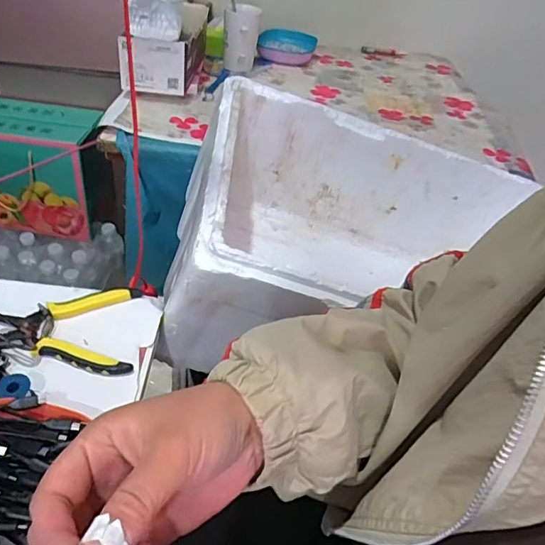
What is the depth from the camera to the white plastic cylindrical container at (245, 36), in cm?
103.0
